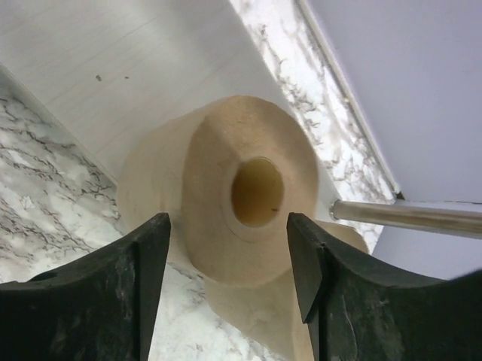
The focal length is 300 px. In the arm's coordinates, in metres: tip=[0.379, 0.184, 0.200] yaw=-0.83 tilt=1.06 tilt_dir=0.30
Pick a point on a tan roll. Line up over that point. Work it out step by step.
Tan roll: at (215, 232)
Where the gripper would land: (217, 216)
Error right in the picture ≈ -0.001 m
Error up in the picture ≈ -0.009 m
Picture right, in the arm's axes = (cos(yaw), sin(yaw)) = (cos(-0.83), sin(-0.83)) = (0.675, -0.738)
Picture up, in the arm's axes = (-sin(yaw), cos(yaw)) = (0.738, 0.675)
Move = error right × picture right + error up × picture up = -0.001 × (0.675, -0.738) + (-0.009) × (0.738, 0.675) = (-0.007, -0.005) m
Target = tip + move = (0.379, 0.184) + (-0.007, -0.005) = (0.372, 0.179) m
Length of the move = √((-0.007)² + (-0.005)²) = 0.009 m
Lined up to begin with (within 0.02 m)? 0.009 < 0.02, so yes
